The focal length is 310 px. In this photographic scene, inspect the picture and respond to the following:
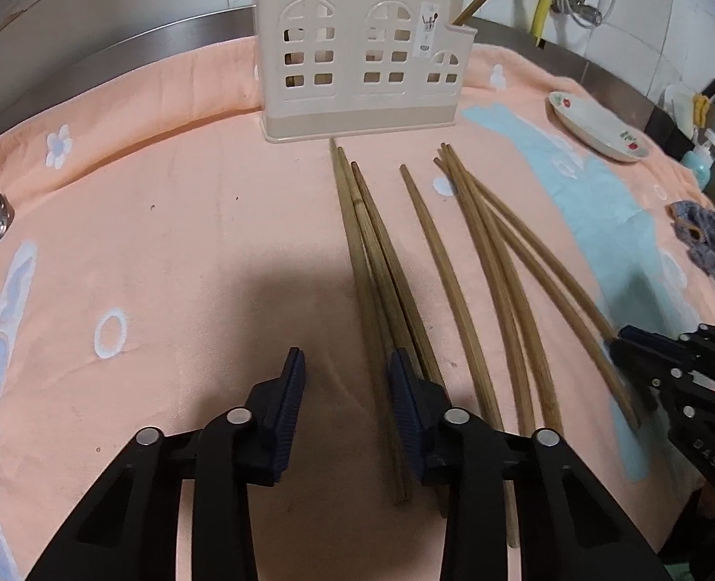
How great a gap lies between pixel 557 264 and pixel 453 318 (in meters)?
0.09

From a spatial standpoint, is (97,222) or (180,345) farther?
(97,222)

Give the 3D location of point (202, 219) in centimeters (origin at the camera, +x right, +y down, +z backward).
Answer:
(-9.7, -4.4, -17.4)

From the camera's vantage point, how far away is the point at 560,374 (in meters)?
0.13

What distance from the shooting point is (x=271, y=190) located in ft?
0.63

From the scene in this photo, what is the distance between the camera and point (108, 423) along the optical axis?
0.10 meters

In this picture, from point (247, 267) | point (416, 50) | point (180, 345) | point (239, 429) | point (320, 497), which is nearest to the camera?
point (239, 429)

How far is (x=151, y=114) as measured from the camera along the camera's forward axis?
0.21 metres

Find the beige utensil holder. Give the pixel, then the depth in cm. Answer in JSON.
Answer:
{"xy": [359, 79], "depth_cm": 20.4}

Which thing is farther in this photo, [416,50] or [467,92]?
[467,92]

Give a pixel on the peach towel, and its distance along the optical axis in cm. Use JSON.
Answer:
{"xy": [168, 215], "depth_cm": 17.5}

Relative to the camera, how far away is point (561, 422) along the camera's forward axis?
0.383ft

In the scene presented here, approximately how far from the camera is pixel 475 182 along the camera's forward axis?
21.6 centimetres

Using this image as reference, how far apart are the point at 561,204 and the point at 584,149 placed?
0.20m

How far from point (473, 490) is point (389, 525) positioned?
63 mm

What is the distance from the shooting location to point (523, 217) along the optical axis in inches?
7.87

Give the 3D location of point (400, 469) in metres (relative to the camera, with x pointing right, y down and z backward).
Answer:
(0.017, 0.070, -0.106)

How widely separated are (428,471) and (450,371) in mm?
71

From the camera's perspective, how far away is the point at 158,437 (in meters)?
0.06
